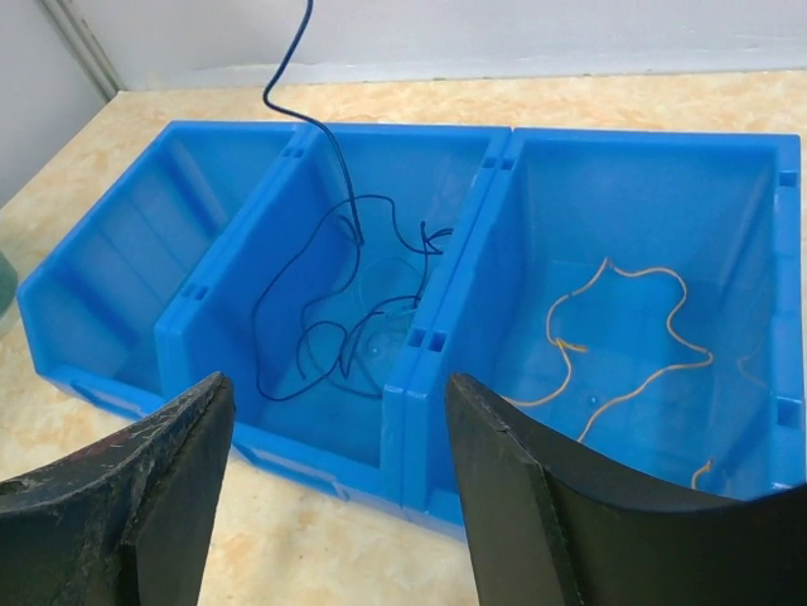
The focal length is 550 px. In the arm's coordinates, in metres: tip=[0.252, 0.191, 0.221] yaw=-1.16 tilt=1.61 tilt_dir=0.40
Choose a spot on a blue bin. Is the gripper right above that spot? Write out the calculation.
Blue bin: at (112, 277)
Spot straight below the gripper: (447, 591)
Error right in the image ~ -0.238 m
Error up in the image ~ 0.236 m
Image right, in the arm's axes = (cos(yaw), sin(yaw)) = (cos(-1.16), sin(-1.16)) = (0.399, -0.917)
Image up, in the arm's axes = (-sin(yaw), cos(yaw)) = (0.917, 0.399)
Move = error right * image right + error up * image up = -0.238 * (0.399, -0.917) + 0.236 * (0.917, 0.399) = (0.121, 0.312) m
Target = tip + move = (0.252, 0.191) + (0.121, 0.312) = (0.373, 0.503) m
Length of the move = sqrt(0.121**2 + 0.312**2) = 0.335 m
Lined up (within 0.02 m)? 0.335 >= 0.02, so no
